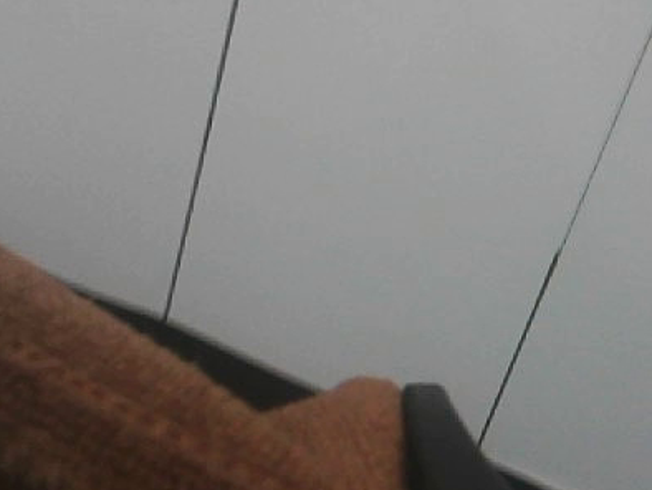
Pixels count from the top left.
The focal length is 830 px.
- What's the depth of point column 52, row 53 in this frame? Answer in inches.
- 33.3 inches.
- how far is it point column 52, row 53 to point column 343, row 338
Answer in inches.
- 15.8 inches.
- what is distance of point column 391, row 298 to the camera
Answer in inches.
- 31.0 inches.
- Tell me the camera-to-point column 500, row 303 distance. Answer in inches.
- 29.4 inches.
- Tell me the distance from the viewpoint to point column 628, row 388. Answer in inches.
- 28.6 inches.
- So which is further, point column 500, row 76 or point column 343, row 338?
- Point column 343, row 338.
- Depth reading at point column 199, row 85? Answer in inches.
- 31.3 inches.
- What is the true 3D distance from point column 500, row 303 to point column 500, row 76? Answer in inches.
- 8.1 inches.
